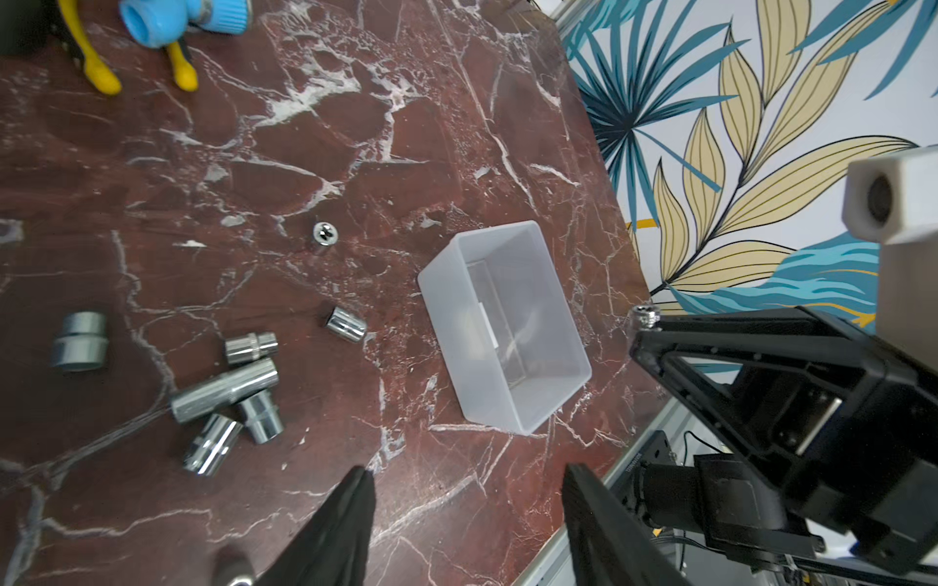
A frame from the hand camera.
remaining fingertip advance to the loose sockets at pixel x=224, y=390: 7.4 cm
the loose sockets at pixel x=224, y=390 sideways correction: Left by 13.2 cm
